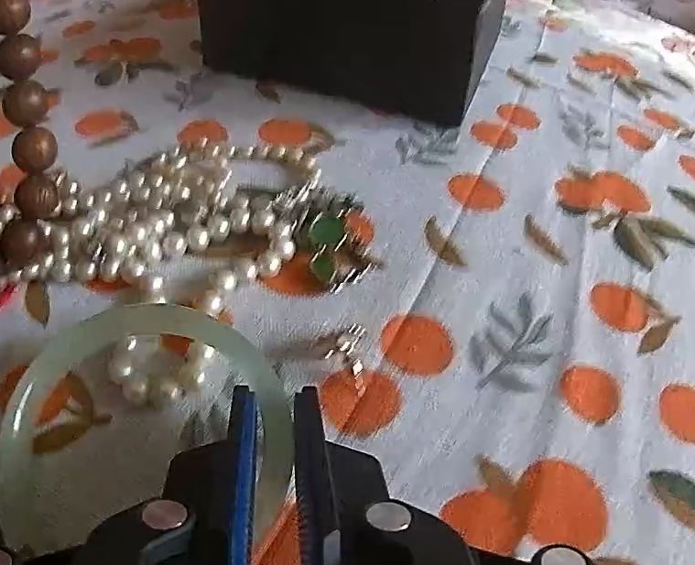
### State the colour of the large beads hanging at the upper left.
The large beads are brown.

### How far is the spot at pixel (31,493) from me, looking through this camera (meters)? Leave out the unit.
0.117

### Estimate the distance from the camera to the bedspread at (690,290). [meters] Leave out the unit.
0.181

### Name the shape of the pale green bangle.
A round ring

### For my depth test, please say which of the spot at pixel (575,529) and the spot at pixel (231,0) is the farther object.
spot at pixel (231,0)

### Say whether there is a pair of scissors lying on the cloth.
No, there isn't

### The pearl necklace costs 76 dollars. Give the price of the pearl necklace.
76 dollars

